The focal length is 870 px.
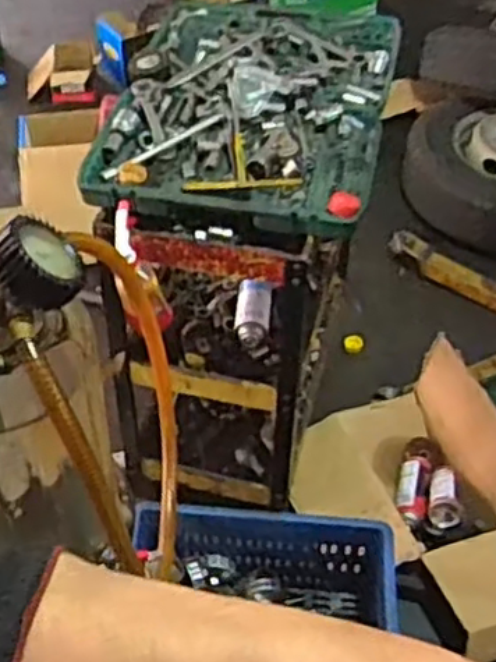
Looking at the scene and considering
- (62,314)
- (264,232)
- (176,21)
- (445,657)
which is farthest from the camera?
(176,21)

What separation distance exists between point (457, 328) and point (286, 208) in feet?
4.194

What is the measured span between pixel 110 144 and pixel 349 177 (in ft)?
1.378

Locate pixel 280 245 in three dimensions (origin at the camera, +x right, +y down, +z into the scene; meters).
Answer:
(0.052, -0.137, 1.448)

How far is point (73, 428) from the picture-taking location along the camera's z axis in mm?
672

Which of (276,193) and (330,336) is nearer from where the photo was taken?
(276,193)

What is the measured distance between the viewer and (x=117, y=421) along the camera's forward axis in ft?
5.836

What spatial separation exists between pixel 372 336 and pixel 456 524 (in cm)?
93.6

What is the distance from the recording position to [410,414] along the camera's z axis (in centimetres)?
211.4

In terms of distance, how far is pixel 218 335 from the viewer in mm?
1777

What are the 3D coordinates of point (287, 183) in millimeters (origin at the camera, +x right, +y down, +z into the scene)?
(64, -240, 1466)

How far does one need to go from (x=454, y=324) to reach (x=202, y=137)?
4.114 feet

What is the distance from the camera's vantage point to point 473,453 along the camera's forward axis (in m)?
1.962

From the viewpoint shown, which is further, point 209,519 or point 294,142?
point 209,519

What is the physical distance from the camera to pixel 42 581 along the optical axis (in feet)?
1.101

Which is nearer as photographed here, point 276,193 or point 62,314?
point 62,314

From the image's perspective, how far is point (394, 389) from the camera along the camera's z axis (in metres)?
2.219

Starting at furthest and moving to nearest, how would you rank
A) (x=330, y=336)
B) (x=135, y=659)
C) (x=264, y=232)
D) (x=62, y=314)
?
(x=330, y=336) > (x=264, y=232) > (x=62, y=314) > (x=135, y=659)

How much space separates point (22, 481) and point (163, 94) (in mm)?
1081

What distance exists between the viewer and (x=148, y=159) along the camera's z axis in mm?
1525

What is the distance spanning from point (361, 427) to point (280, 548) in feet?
1.493

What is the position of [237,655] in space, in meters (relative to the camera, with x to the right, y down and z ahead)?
(-0.004, 0.126, 0.330)

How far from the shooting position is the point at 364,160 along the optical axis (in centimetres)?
153.3
